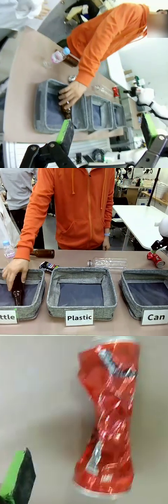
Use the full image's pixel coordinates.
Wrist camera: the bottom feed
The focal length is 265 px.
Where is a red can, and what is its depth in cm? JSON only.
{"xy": [109, 417], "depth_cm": 20.0}
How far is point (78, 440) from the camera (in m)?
0.25
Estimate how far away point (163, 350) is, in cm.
24.9
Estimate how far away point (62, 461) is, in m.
0.24
